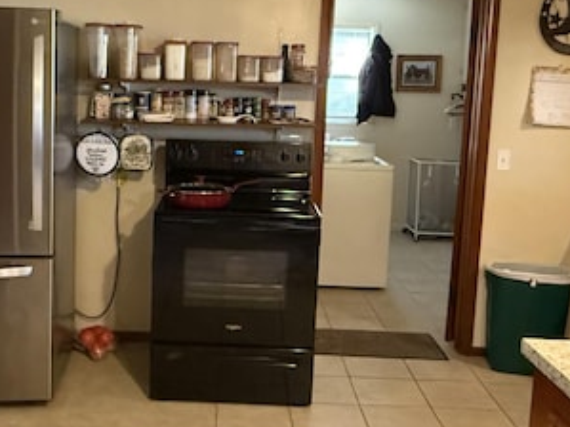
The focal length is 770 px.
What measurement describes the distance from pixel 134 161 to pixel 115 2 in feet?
2.58

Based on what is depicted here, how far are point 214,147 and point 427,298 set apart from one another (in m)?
2.10

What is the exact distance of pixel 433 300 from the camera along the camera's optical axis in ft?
16.9

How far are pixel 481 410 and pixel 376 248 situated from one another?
6.31 feet

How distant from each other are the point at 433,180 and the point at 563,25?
10.4 feet

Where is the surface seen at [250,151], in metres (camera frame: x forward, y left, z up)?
(3.80, 0.17, 0.31)

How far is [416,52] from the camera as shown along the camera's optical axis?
7.01 metres

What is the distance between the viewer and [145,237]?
391 cm

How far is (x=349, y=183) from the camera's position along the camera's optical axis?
5216mm

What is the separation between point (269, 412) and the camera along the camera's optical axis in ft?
10.9

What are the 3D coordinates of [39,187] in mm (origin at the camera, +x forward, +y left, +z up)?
(2999, 981, 102)

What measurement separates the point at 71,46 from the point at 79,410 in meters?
1.58

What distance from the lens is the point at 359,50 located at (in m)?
6.92

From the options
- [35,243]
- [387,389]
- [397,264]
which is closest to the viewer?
[35,243]

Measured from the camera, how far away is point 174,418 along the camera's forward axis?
3196mm

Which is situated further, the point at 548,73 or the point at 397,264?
the point at 397,264

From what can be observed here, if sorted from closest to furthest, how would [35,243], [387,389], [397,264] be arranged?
[35,243] → [387,389] → [397,264]

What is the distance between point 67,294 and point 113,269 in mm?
379

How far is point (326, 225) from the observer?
524cm

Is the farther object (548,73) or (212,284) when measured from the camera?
(548,73)

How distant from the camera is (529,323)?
152 inches

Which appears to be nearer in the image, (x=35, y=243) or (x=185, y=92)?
(x=35, y=243)

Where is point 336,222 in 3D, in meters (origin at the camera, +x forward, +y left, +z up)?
(5.24, -0.34, -0.05)
